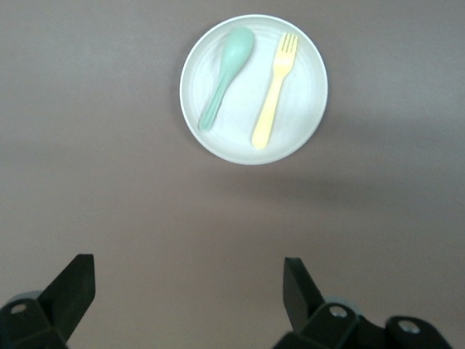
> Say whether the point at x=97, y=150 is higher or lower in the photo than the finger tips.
higher
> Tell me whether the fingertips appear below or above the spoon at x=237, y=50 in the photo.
below
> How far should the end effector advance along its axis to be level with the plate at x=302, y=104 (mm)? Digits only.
303
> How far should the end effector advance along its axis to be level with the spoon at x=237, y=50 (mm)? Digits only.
284
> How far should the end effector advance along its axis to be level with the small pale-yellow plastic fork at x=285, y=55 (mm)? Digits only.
292
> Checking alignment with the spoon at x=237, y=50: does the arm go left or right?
right
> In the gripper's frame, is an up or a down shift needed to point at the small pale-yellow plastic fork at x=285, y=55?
up
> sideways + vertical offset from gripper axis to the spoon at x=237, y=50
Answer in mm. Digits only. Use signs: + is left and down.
-47, -177
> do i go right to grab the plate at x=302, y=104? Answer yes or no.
yes
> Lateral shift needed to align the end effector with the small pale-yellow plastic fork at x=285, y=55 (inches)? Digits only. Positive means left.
-4.5
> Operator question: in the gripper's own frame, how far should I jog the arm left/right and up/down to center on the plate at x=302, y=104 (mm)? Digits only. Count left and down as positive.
-141, -107
